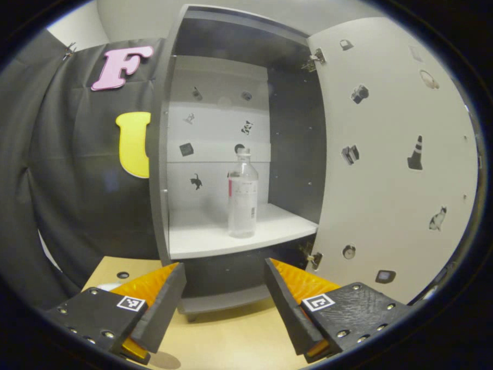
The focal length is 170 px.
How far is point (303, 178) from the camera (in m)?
0.460
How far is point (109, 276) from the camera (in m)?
0.512
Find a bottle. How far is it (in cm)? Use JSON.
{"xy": [243, 177], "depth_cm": 34.6}
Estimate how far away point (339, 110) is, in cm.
29.9
